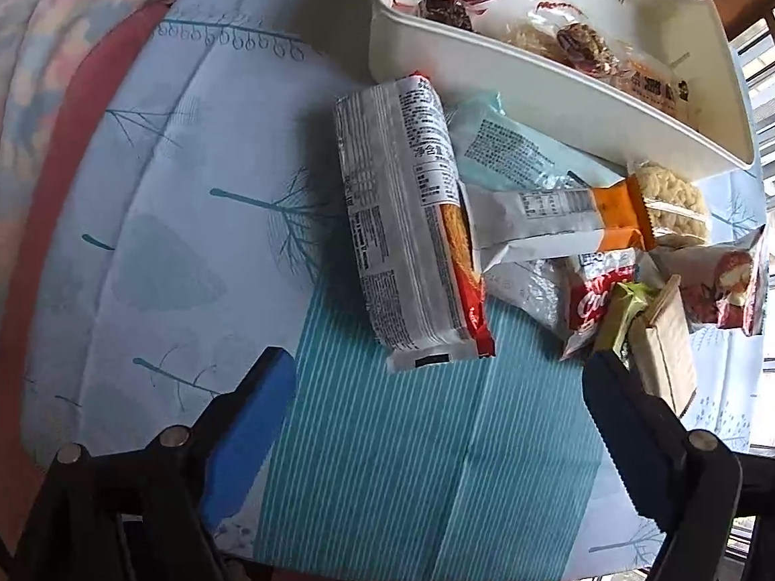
If a cloth were dragged sideways across the view toward the right, which would be the final one it met, the orange-and-white pack near (x=558, y=219) or the long grey-and-red biscuit pack near (x=404, y=226)?
the orange-and-white pack
Which side of the long grey-and-red biscuit pack near (x=404, y=226), left or right in the camera view, faces away from the orange-and-white pack near (x=558, y=219)?
left
In a NumPy image array indexed as img[row, col] with row 0 at the top, is the row index of the tan cracker pack near (x=662, y=353) smaller than that of the long grey-and-red biscuit pack near (x=404, y=226)?
no
